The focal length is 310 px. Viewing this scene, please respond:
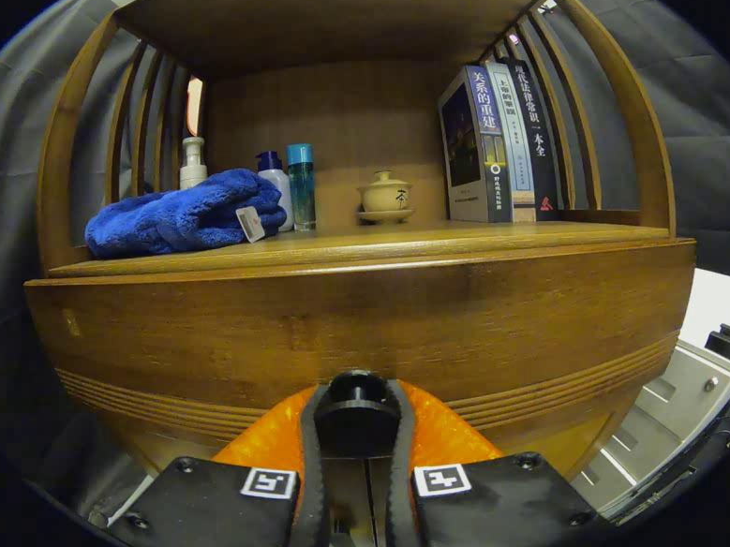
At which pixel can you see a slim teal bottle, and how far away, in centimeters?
(301, 184), 44.1 centimeters

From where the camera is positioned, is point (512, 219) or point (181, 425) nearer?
point (181, 425)

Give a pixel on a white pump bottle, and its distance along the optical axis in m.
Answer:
(193, 163), 0.413 m

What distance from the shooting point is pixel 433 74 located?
1.571 feet

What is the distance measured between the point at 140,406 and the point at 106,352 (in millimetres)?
52

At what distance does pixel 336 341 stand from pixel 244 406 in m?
0.08

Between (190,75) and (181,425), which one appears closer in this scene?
(181,425)

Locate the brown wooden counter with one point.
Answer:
(352, 242)

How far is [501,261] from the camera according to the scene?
6.08 inches

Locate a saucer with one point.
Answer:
(385,217)

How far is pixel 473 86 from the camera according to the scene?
31.8 cm

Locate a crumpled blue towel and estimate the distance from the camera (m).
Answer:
[184,217], 0.195 m

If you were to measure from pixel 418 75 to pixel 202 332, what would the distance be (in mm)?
619

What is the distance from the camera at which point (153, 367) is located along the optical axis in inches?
6.25

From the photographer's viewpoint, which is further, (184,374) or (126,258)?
(126,258)

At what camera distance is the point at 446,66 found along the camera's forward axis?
473 mm

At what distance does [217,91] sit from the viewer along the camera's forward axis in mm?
477

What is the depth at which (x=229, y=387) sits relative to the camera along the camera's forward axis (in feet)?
0.53

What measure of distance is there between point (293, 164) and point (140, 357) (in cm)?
37.4

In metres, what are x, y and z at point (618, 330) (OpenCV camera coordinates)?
(0.193, 0.051, 0.170)

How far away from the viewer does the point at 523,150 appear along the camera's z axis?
328mm

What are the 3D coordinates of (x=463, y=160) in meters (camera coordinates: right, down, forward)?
(0.147, -0.191, 0.412)
